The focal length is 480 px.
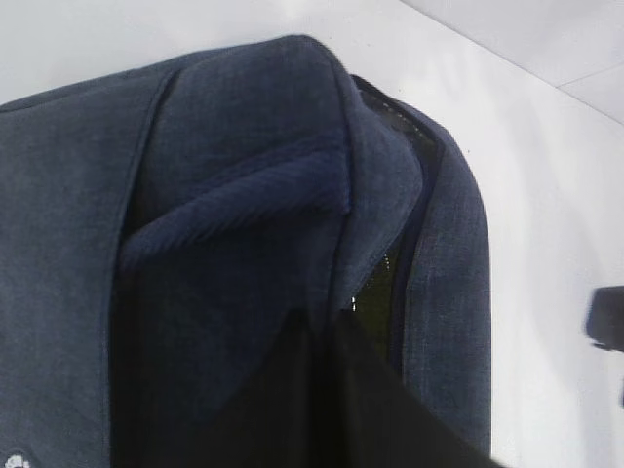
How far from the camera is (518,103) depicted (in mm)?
574

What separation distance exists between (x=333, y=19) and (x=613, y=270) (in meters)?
0.51

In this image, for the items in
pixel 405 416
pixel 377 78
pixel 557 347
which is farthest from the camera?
pixel 557 347

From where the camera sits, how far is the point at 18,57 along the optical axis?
271mm

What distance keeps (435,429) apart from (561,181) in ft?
2.02

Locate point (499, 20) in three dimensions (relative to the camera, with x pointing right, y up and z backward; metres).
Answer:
(0.193, 0.203, -0.497)

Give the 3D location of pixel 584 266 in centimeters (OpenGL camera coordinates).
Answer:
(34.4, -6.1, -61.0)

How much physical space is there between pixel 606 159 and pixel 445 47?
346mm

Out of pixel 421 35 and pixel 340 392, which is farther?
pixel 421 35

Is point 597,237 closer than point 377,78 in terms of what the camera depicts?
No

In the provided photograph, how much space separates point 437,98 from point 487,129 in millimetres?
82

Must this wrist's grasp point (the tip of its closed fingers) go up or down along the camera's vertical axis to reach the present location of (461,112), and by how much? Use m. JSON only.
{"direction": "up", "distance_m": 0.143}

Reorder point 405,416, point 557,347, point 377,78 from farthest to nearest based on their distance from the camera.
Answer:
1. point 557,347
2. point 377,78
3. point 405,416

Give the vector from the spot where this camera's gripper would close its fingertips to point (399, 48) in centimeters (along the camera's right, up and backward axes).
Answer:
(8.2, 19.6, -34.4)

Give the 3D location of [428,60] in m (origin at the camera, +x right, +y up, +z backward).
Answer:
(0.118, 0.159, -0.487)

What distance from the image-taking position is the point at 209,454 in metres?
0.06

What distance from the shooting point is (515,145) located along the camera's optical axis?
558mm

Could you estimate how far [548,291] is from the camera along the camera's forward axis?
0.56 metres

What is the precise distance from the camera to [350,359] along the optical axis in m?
0.09

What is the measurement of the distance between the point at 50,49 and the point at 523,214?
0.48 meters

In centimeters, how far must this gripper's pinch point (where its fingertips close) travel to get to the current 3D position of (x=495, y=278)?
42.9

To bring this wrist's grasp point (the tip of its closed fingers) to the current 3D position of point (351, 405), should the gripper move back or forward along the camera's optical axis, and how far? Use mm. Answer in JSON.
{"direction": "back", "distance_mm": 44}

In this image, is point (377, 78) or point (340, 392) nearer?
point (340, 392)

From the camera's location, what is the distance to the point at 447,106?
1.624ft

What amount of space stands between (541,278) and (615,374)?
0.19m

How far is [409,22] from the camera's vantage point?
18.83 inches

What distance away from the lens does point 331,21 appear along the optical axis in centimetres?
41.7
